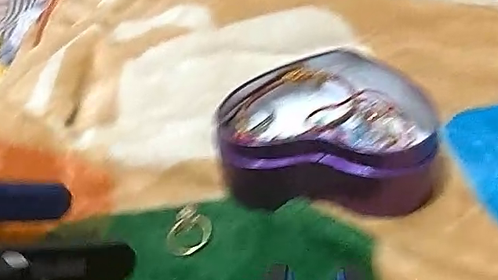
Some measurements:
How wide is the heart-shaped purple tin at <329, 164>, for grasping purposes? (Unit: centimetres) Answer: 9.9 centimeters.
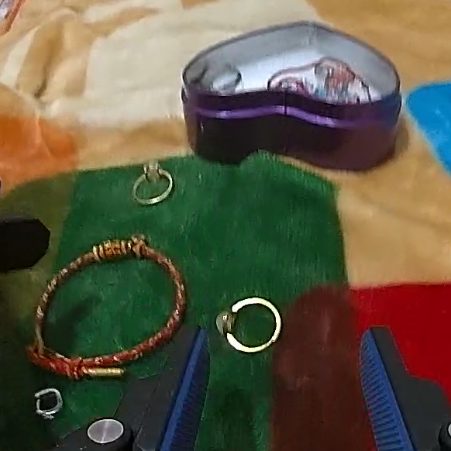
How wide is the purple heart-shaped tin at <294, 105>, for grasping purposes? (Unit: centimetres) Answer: 9.4 centimeters.
